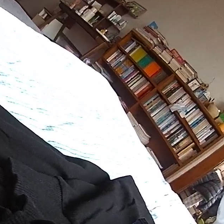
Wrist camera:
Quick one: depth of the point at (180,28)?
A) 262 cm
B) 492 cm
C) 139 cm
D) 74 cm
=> A) 262 cm
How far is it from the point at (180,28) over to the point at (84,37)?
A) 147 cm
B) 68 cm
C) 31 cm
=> A) 147 cm
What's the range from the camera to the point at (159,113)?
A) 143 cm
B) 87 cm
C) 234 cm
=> C) 234 cm
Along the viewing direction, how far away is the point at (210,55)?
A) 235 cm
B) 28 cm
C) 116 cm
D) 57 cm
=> A) 235 cm
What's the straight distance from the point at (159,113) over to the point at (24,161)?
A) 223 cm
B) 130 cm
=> A) 223 cm
